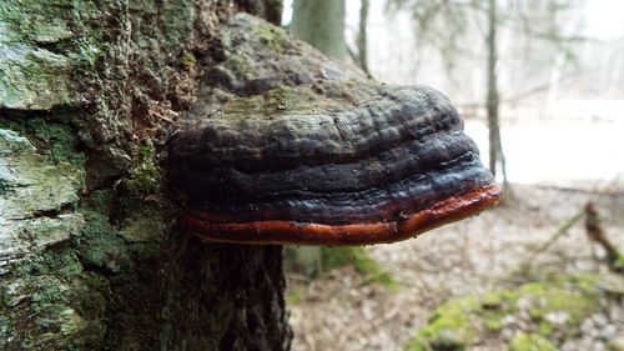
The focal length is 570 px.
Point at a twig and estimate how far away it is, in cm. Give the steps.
Position in the image: (554, 237)
Endpoints: (523, 266), (583, 210)
Apparent size = sqrt((583 - 523)^2 + (266 - 210)^2) = 82 px
Physical size: about 22.0 cm
Distance = focal length * physical size / apparent size = 570 * 22.0 / 82 = 152.9 cm
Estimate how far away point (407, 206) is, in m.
0.426
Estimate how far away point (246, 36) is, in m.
0.568
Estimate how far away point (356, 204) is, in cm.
42.4
